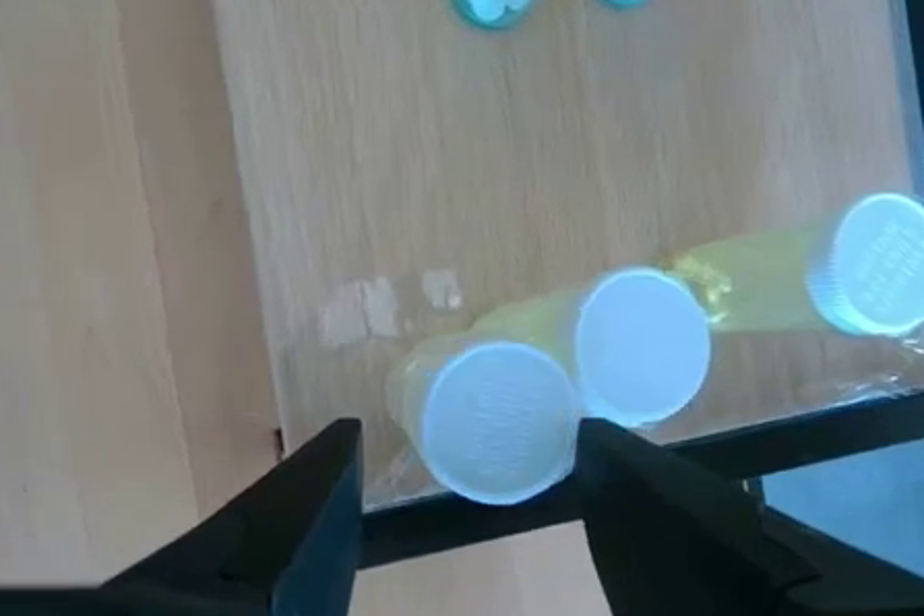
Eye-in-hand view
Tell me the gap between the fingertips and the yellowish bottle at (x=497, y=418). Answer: 1 cm
